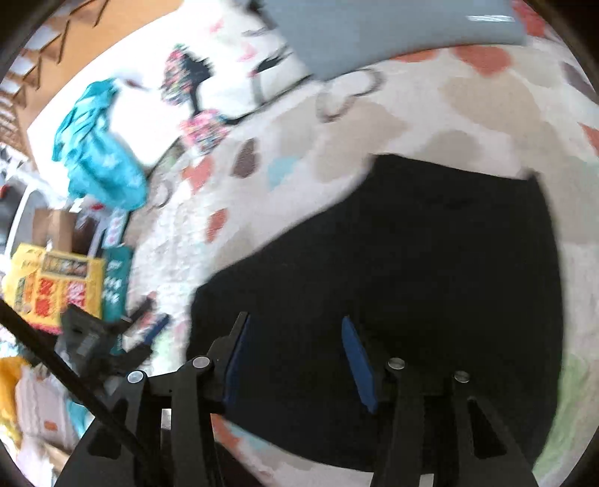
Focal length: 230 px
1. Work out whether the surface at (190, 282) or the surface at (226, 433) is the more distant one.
surface at (190, 282)
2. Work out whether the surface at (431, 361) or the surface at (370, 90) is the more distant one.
surface at (370, 90)
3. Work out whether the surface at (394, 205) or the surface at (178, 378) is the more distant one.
surface at (394, 205)
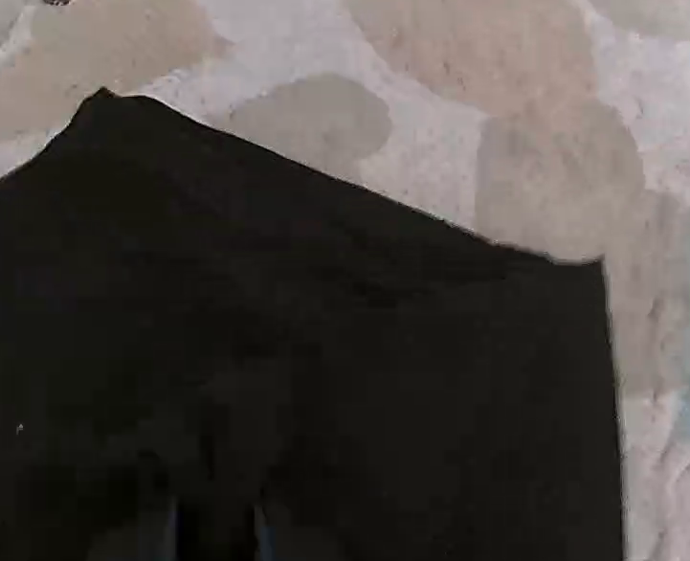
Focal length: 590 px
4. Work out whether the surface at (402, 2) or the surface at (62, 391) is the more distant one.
surface at (402, 2)
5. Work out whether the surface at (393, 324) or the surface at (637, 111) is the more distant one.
surface at (637, 111)
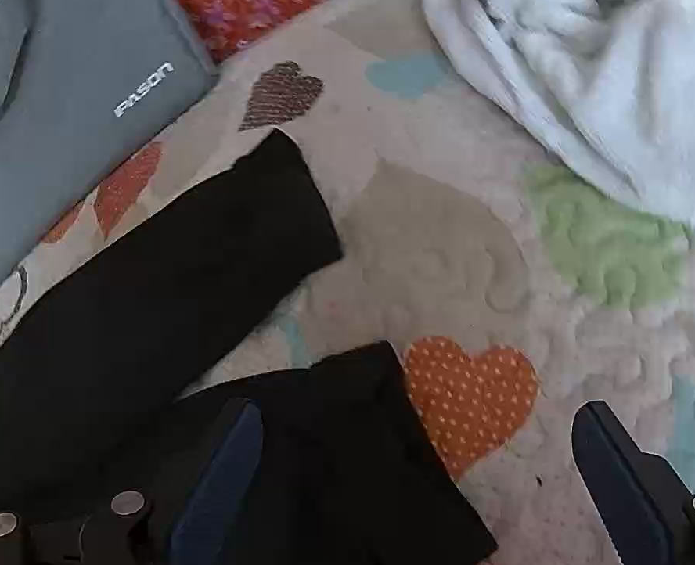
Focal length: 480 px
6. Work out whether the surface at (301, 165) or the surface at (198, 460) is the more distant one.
surface at (301, 165)
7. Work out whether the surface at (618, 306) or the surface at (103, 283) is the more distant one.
surface at (103, 283)
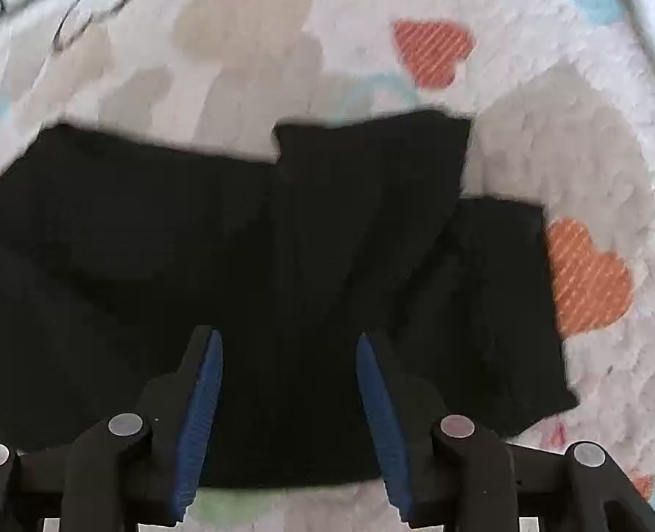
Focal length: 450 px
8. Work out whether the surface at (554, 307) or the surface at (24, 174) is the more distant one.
surface at (24, 174)
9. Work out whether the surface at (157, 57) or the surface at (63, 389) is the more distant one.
surface at (157, 57)
